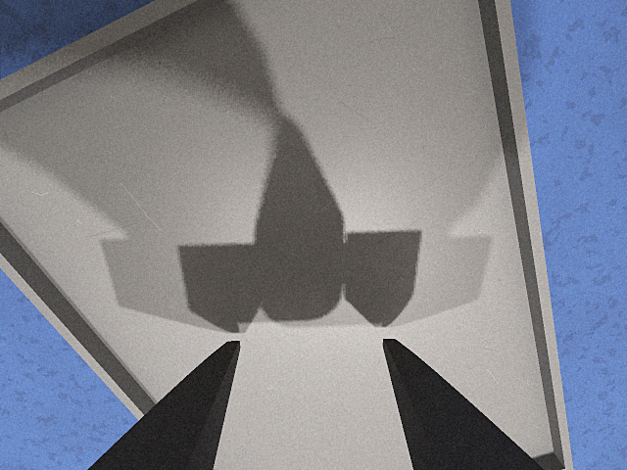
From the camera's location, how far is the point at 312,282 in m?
0.127

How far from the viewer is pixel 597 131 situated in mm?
112

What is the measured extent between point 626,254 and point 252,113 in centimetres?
16.5

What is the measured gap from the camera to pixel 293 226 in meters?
0.118

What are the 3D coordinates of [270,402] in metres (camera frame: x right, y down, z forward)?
(-0.021, 0.083, 0.151)

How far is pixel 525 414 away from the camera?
0.530 ft

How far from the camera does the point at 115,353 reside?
0.136m

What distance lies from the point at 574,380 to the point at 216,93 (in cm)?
21.3

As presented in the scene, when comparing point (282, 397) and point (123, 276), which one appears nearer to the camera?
point (123, 276)

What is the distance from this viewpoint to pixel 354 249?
12.2 centimetres

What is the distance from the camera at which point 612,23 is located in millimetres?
99

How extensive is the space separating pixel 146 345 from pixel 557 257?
18.2 cm

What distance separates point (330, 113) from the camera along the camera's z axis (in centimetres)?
10.3

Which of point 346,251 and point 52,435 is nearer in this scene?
point 346,251

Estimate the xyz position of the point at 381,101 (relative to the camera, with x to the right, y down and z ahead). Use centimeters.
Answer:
(2.3, -4.5, 10.3)

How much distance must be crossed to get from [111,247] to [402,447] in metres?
0.175

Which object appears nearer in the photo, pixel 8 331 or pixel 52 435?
pixel 8 331

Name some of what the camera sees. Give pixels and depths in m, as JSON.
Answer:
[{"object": "tray", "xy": [290, 217], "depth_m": 0.116}]
